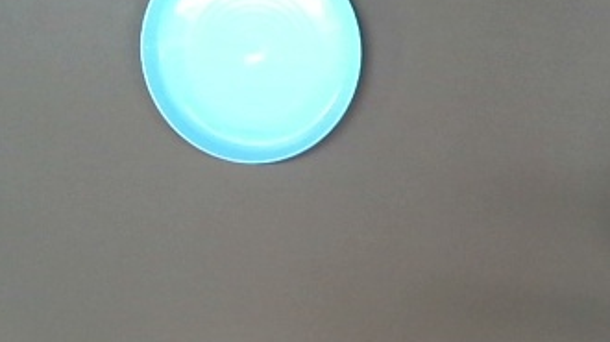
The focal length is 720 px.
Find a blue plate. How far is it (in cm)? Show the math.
Pixel: (252, 32)
Endpoints: (141, 49), (361, 49)
Size in the image = 361 - 141 = 220 px
Actual size ≈ 18.5 cm
Depth = focal length × actual size / size in the image = 720 × 18.5 / 220 = 60.5 cm
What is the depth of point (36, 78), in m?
0.624
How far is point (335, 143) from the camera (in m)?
0.630
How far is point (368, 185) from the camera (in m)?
0.637
